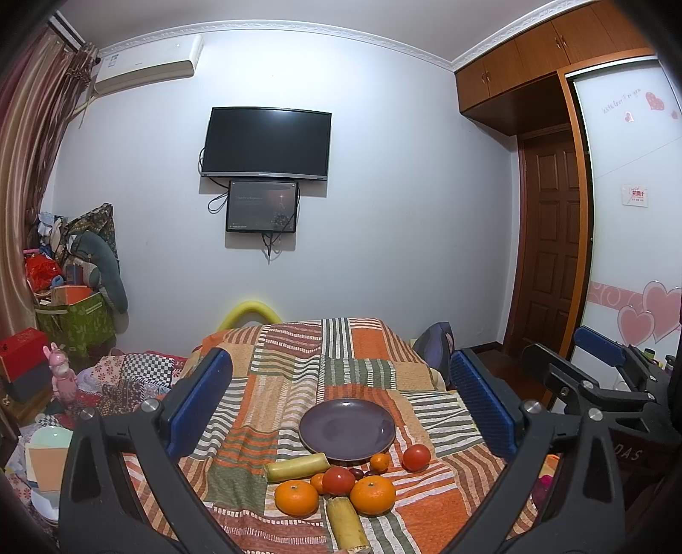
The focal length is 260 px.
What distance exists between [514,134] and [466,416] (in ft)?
8.665

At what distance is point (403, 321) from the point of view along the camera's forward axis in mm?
1837

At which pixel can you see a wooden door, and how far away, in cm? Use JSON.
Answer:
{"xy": [550, 256], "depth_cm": 166.9}

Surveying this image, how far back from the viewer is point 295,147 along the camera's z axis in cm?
141.3

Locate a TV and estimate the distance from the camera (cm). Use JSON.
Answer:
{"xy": [267, 145], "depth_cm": 136.5}

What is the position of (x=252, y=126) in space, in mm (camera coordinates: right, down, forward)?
(-536, -894, 1325)

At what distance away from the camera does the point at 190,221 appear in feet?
4.487

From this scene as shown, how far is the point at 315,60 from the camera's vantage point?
1417mm

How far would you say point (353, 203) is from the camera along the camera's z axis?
1.628 metres

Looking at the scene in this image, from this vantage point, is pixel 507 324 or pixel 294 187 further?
pixel 507 324

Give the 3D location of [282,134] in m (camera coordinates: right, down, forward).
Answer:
(-0.352, -0.851, 1.382)

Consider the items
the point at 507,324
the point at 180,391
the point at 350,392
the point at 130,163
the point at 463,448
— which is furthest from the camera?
the point at 507,324

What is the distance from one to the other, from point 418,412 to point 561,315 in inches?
73.94

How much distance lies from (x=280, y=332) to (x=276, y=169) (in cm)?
99.1

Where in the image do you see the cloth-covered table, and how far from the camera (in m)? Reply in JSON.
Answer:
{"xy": [353, 371], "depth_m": 0.712}

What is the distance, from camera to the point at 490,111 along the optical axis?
1.623 meters

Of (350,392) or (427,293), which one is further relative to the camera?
(427,293)

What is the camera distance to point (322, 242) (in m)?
1.603

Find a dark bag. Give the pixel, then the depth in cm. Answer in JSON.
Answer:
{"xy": [432, 344], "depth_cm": 164.6}

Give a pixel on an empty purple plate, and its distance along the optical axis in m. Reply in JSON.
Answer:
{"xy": [347, 428], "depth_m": 0.489}

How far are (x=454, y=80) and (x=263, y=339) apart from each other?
2.557 metres

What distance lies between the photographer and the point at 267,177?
55.20 inches
